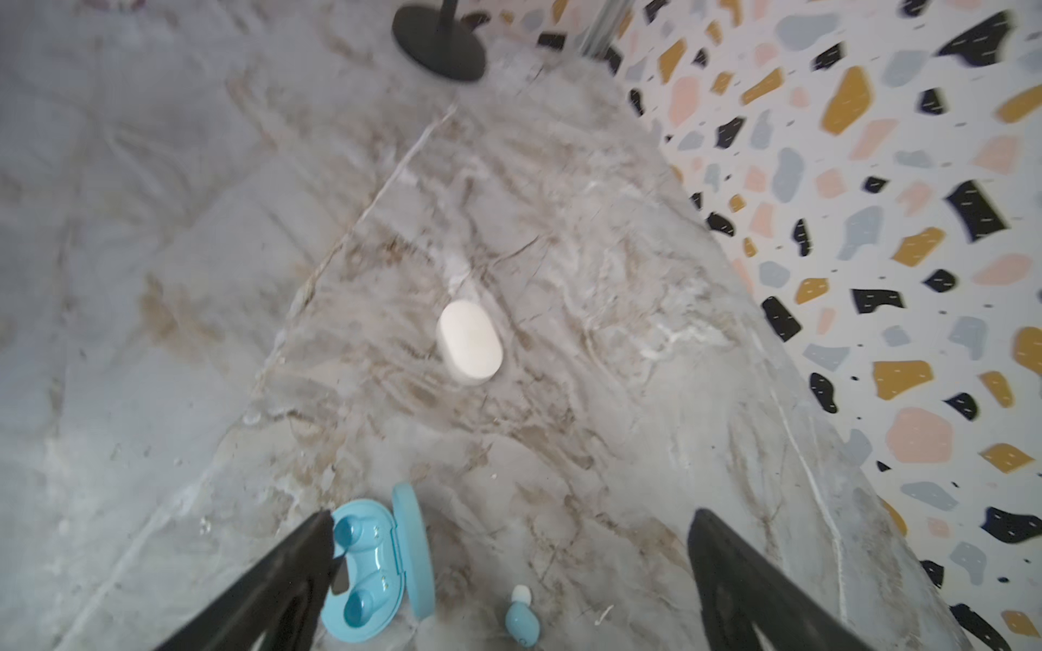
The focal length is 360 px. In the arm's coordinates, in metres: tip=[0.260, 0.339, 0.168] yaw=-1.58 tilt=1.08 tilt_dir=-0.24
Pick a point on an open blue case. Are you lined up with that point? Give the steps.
Open blue case: pixel (375, 563)
Spot straight below the gripper: (430, 549)
Error right in the picture ~ -0.022 m
Error up in the picture ~ -0.005 m
Picture right, in the arm's axes = (cos(yaw), sin(yaw)) = (cos(-1.58), sin(-1.58)) = (-0.009, -1.000)
Picture up, in the arm's axes = (-sin(yaw), cos(yaw)) = (1.000, -0.009)
Move = error right * picture right + error up * picture up = -0.022 * (-0.009, -1.000) + (-0.005) * (1.000, -0.009) = (-0.005, 0.022) m
Goal = tip + move = (0.260, 0.339) + (-0.005, 0.022) = (0.255, 0.361) m
Length of the move = sqrt((-0.005)**2 + 0.022**2) = 0.023 m
Lined up (within 0.02 m)? 0.023 >= 0.02, so no
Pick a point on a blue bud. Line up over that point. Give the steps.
Blue bud: pixel (520, 617)
Spot straight below the gripper: (430, 549)
Error right in the picture ~ 0.064 m
Error up in the picture ~ -0.028 m
Picture right, in the arm's axes = (cos(yaw), sin(yaw)) = (cos(-1.58), sin(-1.58)) = (-0.009, -1.000)
Picture up, in the arm's axes = (-sin(yaw), cos(yaw)) = (1.000, -0.009)
Move = error right * picture right + error up * picture up = 0.064 * (-0.009, -1.000) + (-0.028) * (1.000, -0.009) = (-0.029, -0.064) m
Goal = tip + move = (0.260, 0.339) + (-0.029, -0.064) = (0.231, 0.275) m
Length of the move = sqrt((-0.029)**2 + (-0.064)**2) = 0.070 m
Lined up before moving (within 0.02 m)? 0.070 >= 0.02, so no
